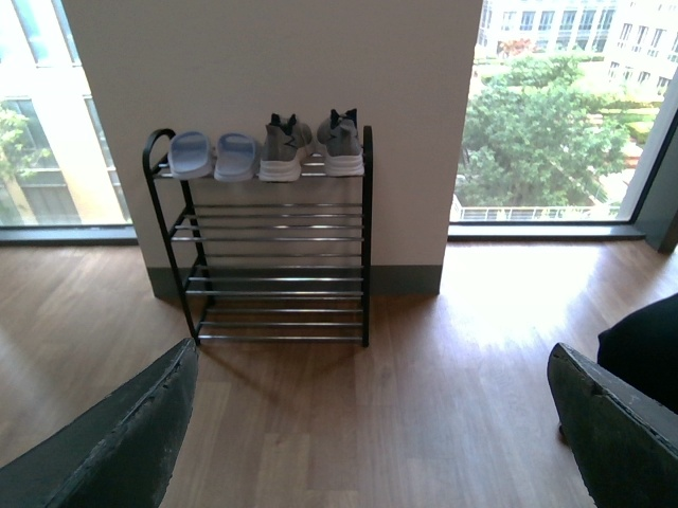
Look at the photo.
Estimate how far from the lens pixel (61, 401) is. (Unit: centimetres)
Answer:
107 centimetres.
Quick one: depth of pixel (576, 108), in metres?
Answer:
1.48 metres.
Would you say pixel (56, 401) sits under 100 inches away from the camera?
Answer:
Yes.
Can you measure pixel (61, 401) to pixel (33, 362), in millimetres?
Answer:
205 millimetres.
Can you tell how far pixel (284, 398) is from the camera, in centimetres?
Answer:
103 centimetres.
